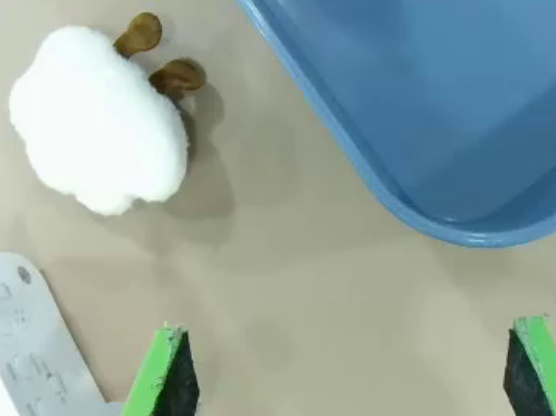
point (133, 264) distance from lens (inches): 10.5
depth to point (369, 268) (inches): 9.5
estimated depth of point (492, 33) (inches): 9.1
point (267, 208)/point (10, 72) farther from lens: point (10, 72)
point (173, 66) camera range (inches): 9.9
